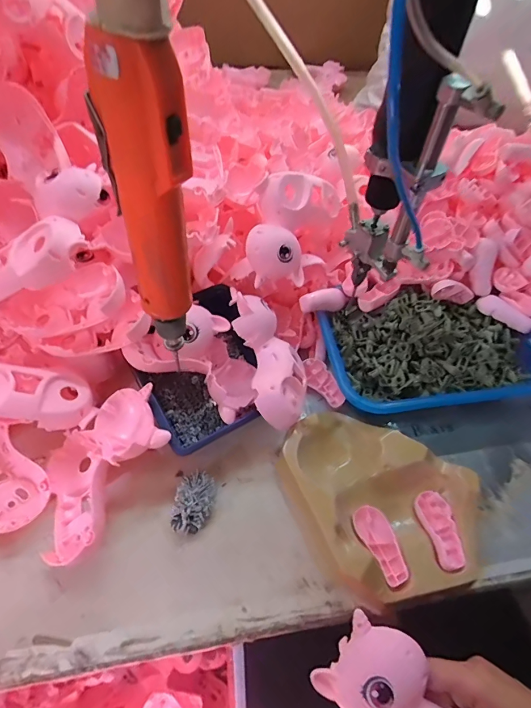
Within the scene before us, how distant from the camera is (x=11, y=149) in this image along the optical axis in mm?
435

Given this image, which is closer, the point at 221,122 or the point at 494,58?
the point at 221,122

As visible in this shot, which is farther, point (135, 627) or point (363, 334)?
point (363, 334)

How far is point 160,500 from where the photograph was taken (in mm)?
410

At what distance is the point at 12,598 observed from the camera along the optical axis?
0.347 m

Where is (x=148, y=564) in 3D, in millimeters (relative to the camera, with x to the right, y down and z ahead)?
(-108, 193, 373)

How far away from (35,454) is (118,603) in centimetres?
17.2

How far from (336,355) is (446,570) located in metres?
0.227

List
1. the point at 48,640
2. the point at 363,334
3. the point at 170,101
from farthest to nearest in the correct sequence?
1. the point at 363,334
2. the point at 48,640
3. the point at 170,101

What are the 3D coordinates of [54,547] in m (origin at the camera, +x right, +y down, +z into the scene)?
(-0.191, 0.176, 0.369)

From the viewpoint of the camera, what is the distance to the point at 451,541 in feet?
1.210

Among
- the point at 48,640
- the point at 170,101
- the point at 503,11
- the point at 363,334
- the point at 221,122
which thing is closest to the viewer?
the point at 170,101

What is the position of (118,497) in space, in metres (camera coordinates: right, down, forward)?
(-0.147, 0.144, 0.408)

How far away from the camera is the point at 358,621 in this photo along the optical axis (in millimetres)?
301

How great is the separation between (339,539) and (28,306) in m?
0.370

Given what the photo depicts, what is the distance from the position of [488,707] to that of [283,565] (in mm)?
173

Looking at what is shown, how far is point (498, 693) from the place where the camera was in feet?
0.912

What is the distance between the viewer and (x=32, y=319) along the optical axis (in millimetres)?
405

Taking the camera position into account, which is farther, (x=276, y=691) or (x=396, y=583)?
(x=276, y=691)

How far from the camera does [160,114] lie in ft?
0.568

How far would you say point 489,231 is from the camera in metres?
0.475

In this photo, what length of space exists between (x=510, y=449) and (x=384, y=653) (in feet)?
0.911

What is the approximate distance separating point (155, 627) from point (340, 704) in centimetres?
15.7
